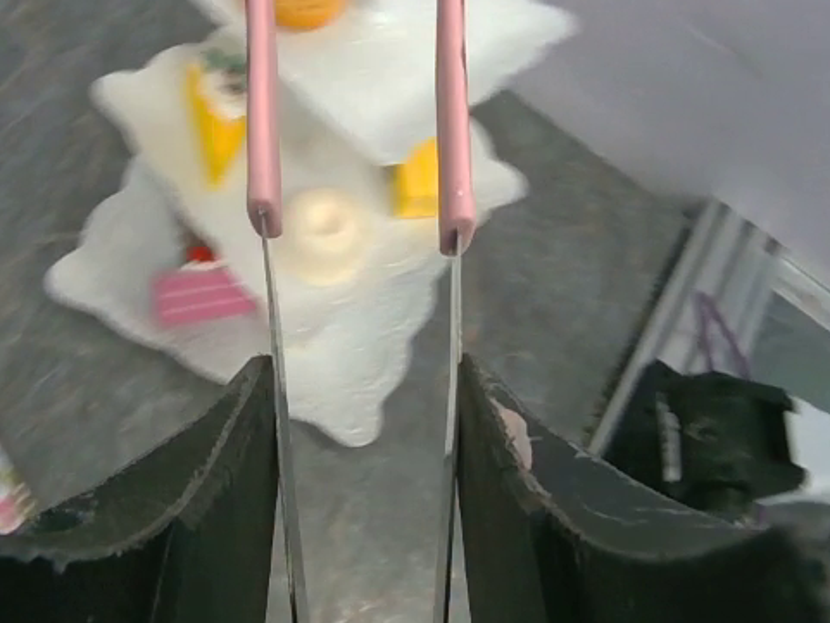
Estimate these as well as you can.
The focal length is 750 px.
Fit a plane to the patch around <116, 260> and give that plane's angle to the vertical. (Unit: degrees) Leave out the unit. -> 74
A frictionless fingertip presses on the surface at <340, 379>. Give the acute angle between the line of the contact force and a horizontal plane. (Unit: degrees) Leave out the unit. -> 78
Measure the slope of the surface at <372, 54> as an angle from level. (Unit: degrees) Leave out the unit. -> 3
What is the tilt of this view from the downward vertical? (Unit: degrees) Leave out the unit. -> 30
